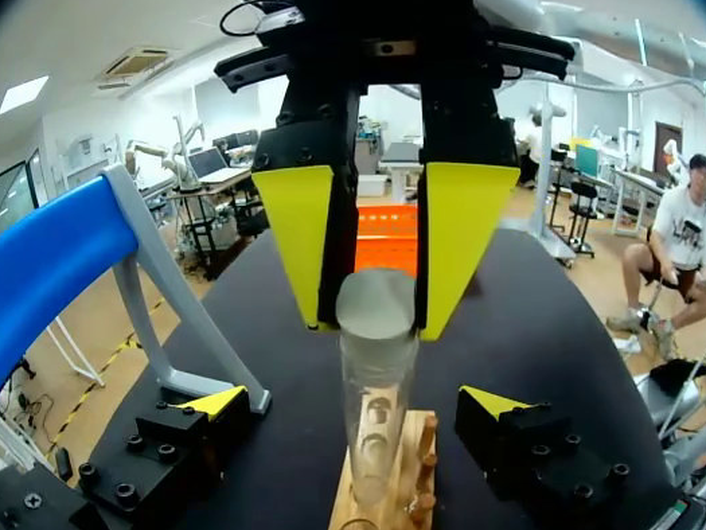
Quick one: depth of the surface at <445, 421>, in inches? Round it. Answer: 10 inches from the camera.
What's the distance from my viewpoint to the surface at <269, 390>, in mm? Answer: Estimated at 293 millimeters.
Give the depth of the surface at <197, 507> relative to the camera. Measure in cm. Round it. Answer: It's roughly 16 centimeters from the lens.
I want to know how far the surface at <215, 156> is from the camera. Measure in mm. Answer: Estimated at 2044 millimeters.
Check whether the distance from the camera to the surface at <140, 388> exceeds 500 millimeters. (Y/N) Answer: N
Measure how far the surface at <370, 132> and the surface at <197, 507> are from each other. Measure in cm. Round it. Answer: roughly 402 centimeters
